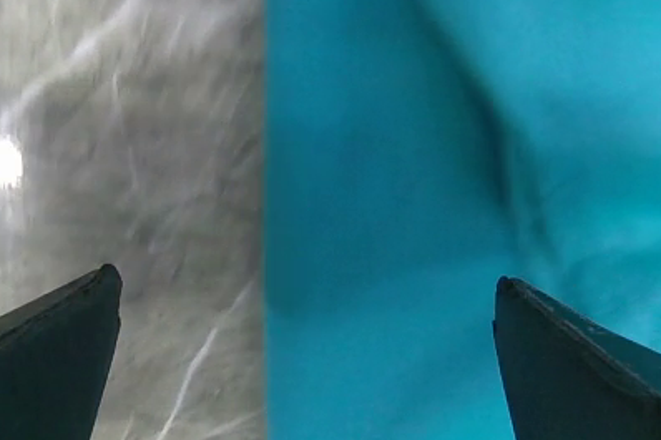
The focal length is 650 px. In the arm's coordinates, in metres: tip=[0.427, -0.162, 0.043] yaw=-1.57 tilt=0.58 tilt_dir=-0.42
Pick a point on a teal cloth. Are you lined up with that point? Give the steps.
Teal cloth: pixel (568, 40)
Going straight down, the gripper lands at: (286, 247)
Gap right in the image ~ 0.072 m
Gap up in the image ~ 0.053 m
Image right, in the arm's axes = (cos(yaw), sin(yaw)) = (cos(-1.57), sin(-1.57)) = (0.001, -1.000)
Image up, in the arm's axes = (-sin(yaw), cos(yaw)) = (1.000, 0.001)
Move = gap right * image right + gap up * image up = 0.072 * (0.001, -1.000) + 0.053 * (1.000, 0.001) = (0.053, -0.072) m
Target = tip + move = (0.427, -0.162) + (0.053, -0.072) = (0.480, -0.234) m
Length of the move = sqrt(0.053**2 + (-0.072)**2) = 0.089 m
Lined up (within 0.02 m)? 0.089 >= 0.02, so no
